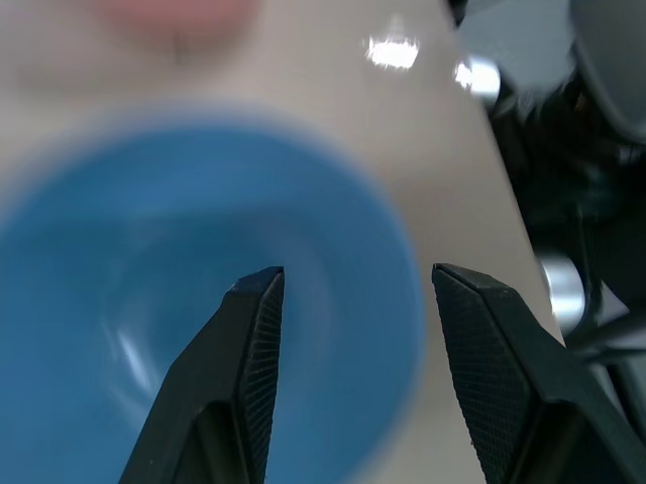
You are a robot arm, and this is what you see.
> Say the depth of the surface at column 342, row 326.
Roughly 15.9cm from the viewpoint.
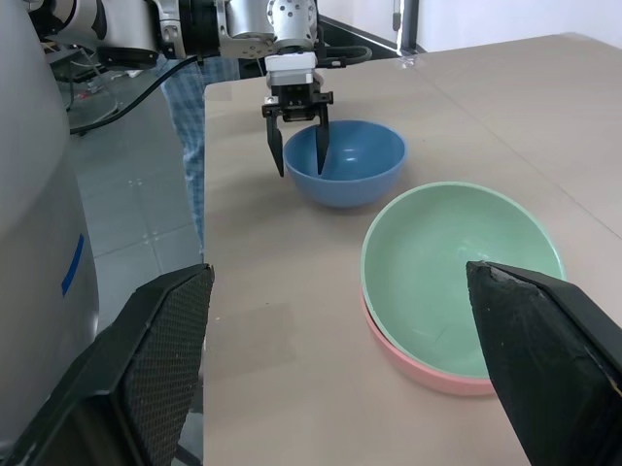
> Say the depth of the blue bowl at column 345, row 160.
Roughly 45.6cm from the viewpoint.
